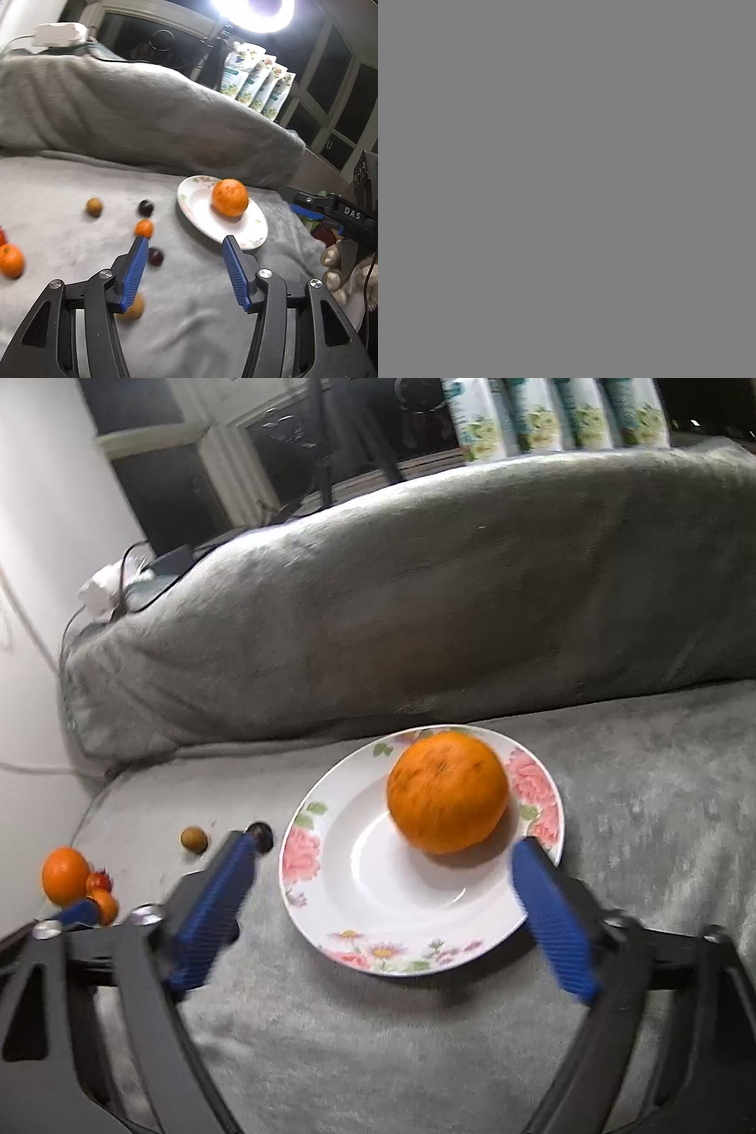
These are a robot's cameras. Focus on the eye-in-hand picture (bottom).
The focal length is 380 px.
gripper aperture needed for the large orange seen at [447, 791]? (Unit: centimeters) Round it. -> 7 centimeters.
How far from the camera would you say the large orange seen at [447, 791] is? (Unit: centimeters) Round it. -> 20 centimeters.
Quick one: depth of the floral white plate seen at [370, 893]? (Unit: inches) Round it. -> 9 inches.
